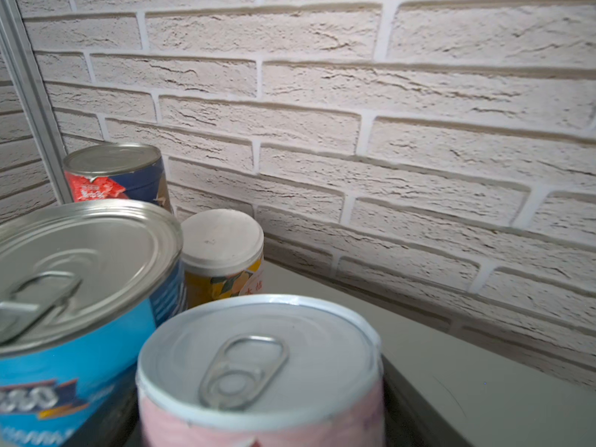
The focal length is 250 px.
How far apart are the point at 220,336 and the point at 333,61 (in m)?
0.285

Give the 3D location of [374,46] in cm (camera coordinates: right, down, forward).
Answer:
(7.5, -16.7, 26.2)

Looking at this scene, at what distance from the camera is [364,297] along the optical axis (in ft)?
1.352

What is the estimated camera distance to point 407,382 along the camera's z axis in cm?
7.9

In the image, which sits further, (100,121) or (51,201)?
(51,201)

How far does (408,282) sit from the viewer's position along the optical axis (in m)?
0.377

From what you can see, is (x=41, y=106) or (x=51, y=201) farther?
(x=51, y=201)

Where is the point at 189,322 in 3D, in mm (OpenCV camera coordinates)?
(-43, 36, 93)

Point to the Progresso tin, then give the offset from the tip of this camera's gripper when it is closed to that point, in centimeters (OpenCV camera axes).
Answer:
[47, 295], offset (-7.0, -2.6, -2.0)

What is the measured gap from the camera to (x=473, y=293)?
1.169ft

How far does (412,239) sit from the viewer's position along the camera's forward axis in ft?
1.138

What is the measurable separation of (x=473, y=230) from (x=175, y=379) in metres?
0.344

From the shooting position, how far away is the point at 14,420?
2.76 inches

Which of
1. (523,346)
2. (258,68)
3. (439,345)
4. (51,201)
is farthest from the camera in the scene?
(51,201)

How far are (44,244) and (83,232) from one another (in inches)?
0.57

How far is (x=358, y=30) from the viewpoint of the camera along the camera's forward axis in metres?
0.259

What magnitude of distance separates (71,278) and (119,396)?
4.6 centimetres

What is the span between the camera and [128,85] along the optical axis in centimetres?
36.8

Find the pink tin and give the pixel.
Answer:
[259, 367]
